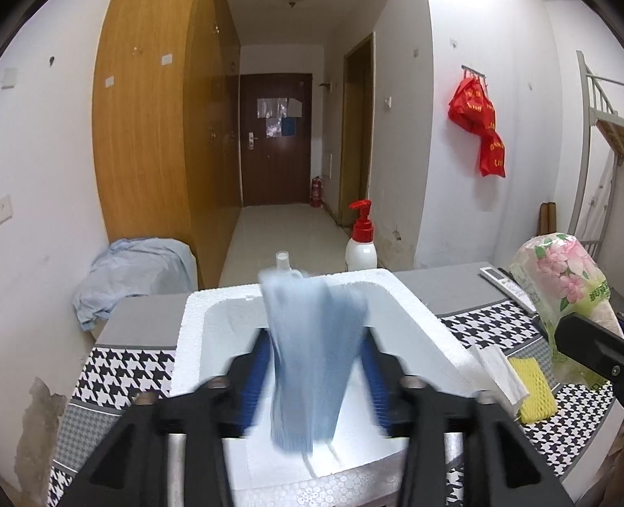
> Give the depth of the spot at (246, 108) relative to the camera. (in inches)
That's 122.1 in.
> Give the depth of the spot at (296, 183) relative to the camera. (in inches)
That's 145.7 in.
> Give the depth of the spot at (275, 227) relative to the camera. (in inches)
That's 114.8 in.
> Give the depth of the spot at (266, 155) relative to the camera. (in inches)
That's 135.8 in.
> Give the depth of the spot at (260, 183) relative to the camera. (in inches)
That's 141.8 in.
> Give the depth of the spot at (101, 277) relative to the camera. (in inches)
That's 35.6 in.
